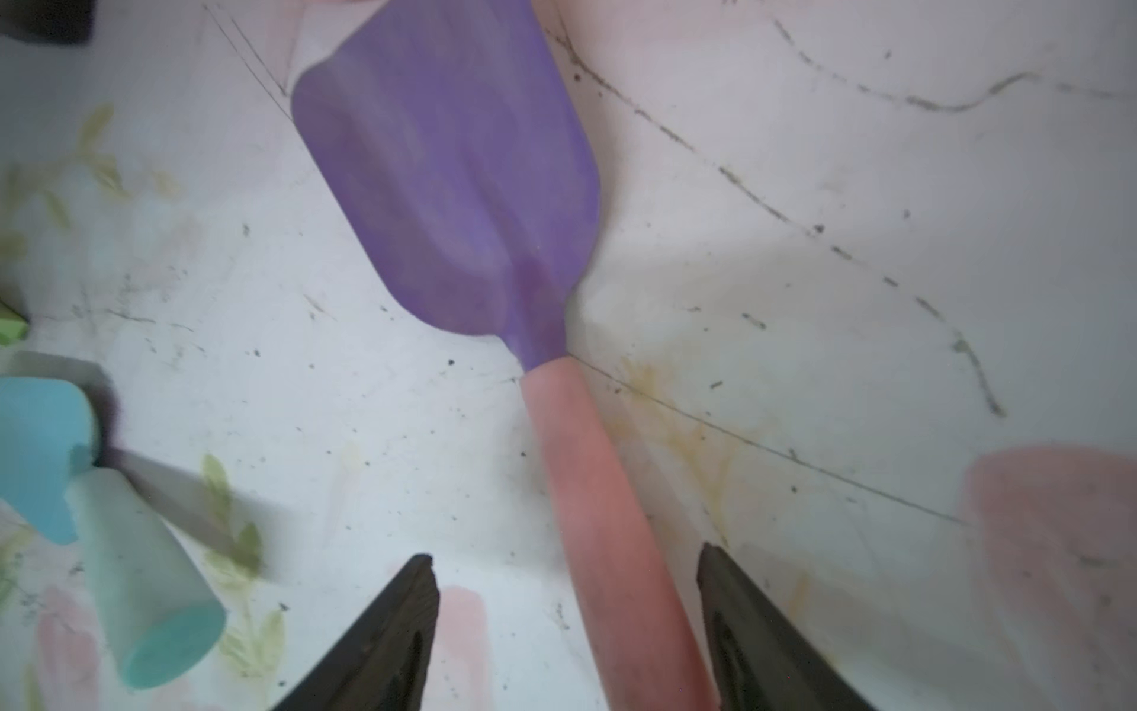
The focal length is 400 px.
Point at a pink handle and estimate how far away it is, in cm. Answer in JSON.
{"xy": [649, 662], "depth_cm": 8.4}
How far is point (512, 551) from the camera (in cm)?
12.3
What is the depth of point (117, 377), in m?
0.181
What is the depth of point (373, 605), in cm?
7.6
